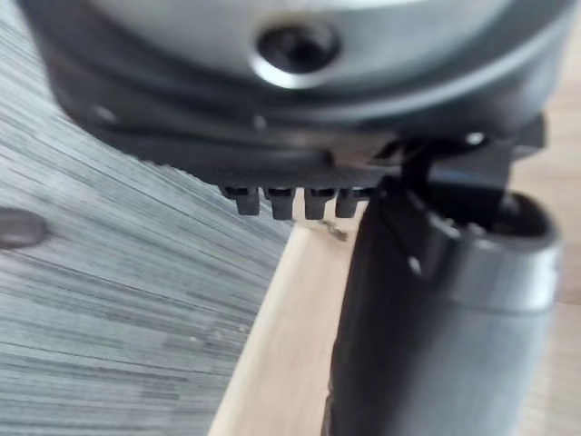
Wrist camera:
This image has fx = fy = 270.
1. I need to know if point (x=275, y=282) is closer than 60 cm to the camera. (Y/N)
N.
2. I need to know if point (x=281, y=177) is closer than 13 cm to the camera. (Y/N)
Y.
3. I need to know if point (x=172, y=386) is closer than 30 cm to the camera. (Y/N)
N.
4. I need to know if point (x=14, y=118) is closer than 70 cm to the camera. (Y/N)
Y.
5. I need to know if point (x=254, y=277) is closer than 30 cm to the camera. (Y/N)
N.
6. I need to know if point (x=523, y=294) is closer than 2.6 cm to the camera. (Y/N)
N.
